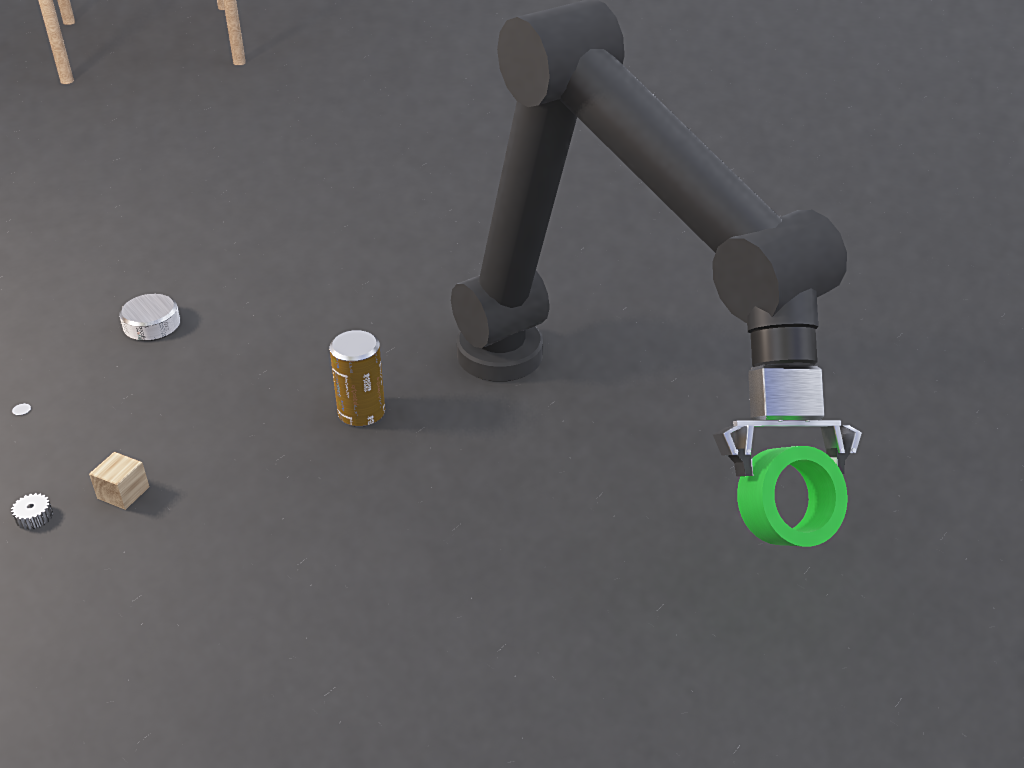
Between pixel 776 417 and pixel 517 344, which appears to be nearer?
pixel 776 417

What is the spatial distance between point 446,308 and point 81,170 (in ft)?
2.812

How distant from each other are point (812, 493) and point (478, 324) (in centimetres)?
53.9

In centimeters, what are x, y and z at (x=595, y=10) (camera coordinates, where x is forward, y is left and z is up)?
(116.2, -9.2, 41.3)

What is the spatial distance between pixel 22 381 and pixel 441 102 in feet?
3.681

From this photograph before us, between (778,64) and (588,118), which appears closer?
(588,118)

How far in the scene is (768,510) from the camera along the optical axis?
1.081m

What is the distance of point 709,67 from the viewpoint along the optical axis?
244.6 cm

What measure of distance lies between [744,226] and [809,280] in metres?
0.089

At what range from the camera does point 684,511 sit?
52.27 inches

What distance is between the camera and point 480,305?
1.452m

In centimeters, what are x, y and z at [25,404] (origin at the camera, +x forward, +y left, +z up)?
(147.6, 68.4, -2.9)

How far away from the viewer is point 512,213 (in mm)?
1333

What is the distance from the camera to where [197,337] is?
1606 millimetres

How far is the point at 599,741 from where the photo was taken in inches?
42.23

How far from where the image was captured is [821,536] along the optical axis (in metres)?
1.099

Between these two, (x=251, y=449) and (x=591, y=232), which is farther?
(x=591, y=232)
